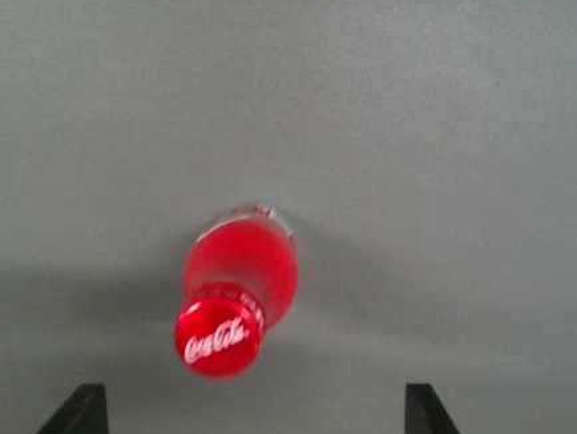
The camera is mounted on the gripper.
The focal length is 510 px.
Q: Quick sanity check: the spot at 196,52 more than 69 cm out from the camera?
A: no
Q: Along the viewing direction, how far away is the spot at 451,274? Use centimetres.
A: ~33.6 cm
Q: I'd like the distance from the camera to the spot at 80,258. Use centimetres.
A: ~32.8 cm
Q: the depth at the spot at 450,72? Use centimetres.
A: ~32.2 cm
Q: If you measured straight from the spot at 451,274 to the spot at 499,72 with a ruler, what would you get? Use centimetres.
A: ~13.2 cm
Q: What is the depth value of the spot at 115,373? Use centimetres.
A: ~33.7 cm
